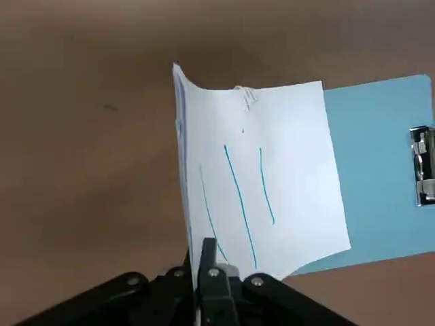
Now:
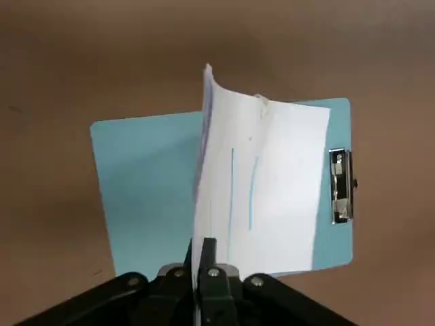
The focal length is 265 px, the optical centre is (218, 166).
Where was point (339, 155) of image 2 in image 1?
[422, 134]
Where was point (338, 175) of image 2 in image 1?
[422, 154]
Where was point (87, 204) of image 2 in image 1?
[173, 194]
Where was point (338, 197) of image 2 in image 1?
[424, 178]
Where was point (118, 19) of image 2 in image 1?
[198, 19]
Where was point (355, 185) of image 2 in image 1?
out of view
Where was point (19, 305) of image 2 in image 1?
hidden
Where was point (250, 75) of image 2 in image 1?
[324, 60]
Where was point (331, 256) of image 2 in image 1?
[420, 241]
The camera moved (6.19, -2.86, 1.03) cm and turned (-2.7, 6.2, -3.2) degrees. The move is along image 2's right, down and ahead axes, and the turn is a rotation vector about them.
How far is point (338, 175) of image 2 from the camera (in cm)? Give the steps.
Same point in image 1: (422, 154)
Lens distortion: small
Without the rotation = (422, 154) rotated by (2.7, -6.2, 3.2) degrees = (381, 153)
Disparity in x = 381 - 338 = 43 px
Pixels from centre = 381 - 218 = 163 px
Depth = (focal length * move right - pixels from centre * move ahead) / disparity = (265 * 6.19 - 163 * 1.03) / 43 = (1640.35 - 167.89) / 43 = 1472.46 / 43 = 34.2 cm
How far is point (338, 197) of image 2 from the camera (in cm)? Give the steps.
Same point in image 1: (424, 178)
Lens distortion: small
Without the rotation = (424, 178) rotated by (2.7, -6.2, 3.2) degrees = (381, 175)
Disparity in x = 381 - 338 = 43 px
Pixels from centre = 381 - 218 = 163 px
Depth = (focal length * move right - pixels from centre * move ahead) / disparity = (265 * 6.19 - 163 * 1.03) / 43 = (1640.35 - 167.89) / 43 = 1472.46 / 43 = 34.2 cm
